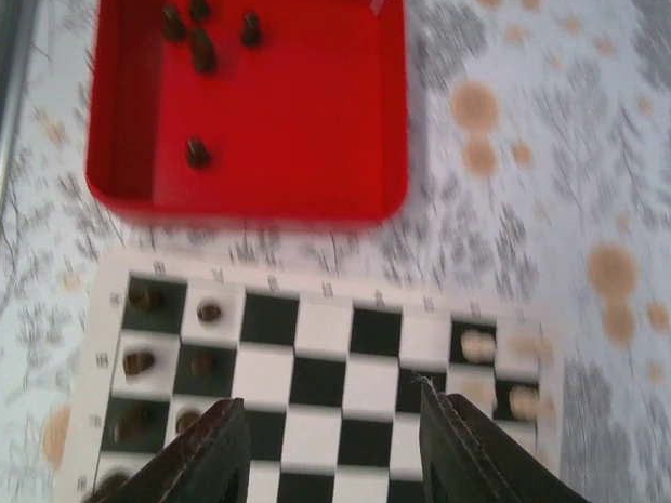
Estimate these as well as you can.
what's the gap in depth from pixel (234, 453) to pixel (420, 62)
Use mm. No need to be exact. 281 mm
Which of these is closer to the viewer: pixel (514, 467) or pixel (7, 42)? Pixel (514, 467)
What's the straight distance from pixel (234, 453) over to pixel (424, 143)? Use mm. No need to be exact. 309 mm
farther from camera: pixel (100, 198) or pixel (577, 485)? Pixel (577, 485)
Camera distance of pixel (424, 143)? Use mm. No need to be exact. 355 mm
